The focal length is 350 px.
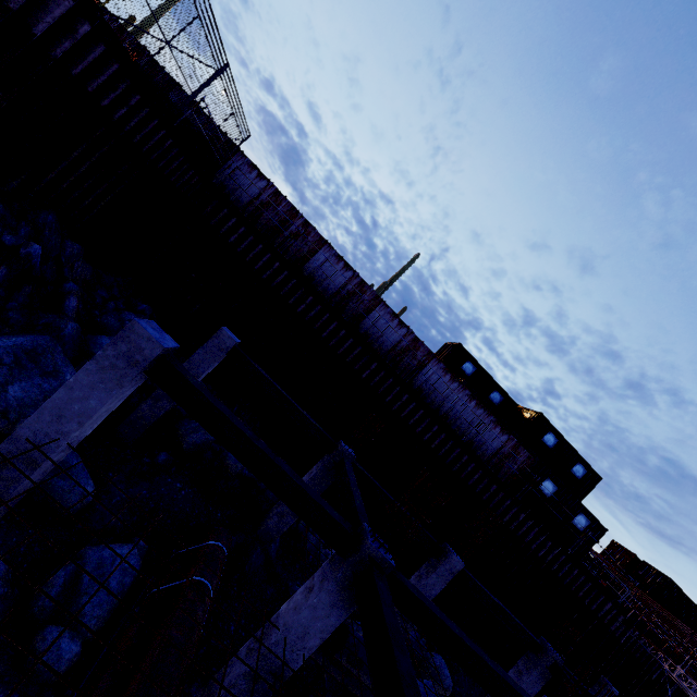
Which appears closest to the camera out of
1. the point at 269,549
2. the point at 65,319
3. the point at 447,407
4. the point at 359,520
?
the point at 359,520

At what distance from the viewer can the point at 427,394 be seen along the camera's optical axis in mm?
18172

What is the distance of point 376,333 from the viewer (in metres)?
17.8

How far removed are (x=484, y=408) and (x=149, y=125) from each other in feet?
59.5

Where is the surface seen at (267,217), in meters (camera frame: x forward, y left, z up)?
(17.02, 3.96, 6.41)

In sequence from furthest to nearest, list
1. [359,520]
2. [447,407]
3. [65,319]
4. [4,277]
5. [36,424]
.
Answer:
1. [447,407]
2. [65,319]
3. [4,277]
4. [359,520]
5. [36,424]

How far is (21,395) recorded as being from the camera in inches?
293

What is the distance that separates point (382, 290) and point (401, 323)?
1124cm

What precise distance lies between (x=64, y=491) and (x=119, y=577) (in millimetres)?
2084

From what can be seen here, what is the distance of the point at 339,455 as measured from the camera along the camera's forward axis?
34.7 feet

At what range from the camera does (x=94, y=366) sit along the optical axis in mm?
5074

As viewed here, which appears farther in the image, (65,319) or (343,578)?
(65,319)

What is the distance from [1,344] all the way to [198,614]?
6858mm

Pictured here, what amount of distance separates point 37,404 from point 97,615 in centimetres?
454

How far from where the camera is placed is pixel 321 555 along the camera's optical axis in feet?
44.3

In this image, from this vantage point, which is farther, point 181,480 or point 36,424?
point 181,480

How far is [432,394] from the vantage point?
59.7 ft

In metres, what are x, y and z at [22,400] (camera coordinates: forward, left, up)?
(7.44, 6.96, -1.10)

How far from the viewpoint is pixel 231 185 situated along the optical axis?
16.8 metres

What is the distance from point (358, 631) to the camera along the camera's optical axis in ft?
35.4

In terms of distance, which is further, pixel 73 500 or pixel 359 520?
pixel 73 500

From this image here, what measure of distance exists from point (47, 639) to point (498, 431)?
722 inches

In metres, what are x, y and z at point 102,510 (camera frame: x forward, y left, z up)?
(8.12, 5.73, -3.77)
